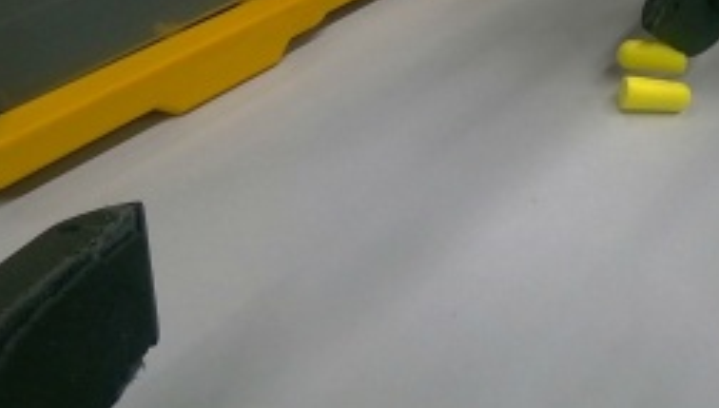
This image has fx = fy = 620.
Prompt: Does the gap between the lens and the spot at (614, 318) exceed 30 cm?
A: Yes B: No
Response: B

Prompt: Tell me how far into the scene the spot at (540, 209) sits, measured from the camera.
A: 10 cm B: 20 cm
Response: B

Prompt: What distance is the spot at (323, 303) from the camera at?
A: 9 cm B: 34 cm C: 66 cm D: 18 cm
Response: D

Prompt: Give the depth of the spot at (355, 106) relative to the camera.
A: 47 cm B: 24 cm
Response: B

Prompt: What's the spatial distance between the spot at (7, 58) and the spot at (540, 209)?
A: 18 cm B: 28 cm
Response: A

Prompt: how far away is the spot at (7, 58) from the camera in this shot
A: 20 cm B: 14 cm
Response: A

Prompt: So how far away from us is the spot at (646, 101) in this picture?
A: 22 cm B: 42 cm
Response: A

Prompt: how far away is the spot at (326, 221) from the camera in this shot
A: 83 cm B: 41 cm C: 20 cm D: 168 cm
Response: C

